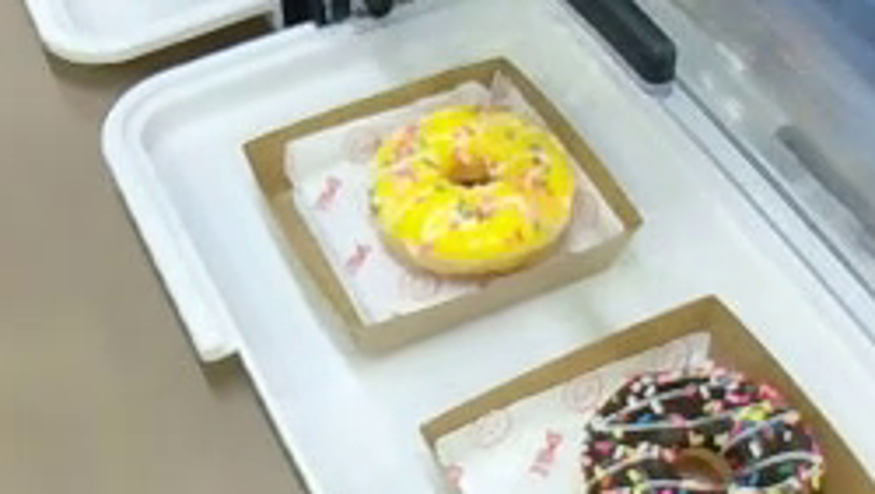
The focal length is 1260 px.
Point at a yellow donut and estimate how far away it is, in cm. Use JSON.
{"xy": [467, 183], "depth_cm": 56.4}
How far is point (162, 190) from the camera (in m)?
0.572
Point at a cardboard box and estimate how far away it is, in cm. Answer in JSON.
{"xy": [554, 271], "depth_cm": 54.1}
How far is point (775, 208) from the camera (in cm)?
33.7
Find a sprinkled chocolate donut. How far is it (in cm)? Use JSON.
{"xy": [701, 464], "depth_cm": 46.0}
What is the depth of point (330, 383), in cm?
53.1
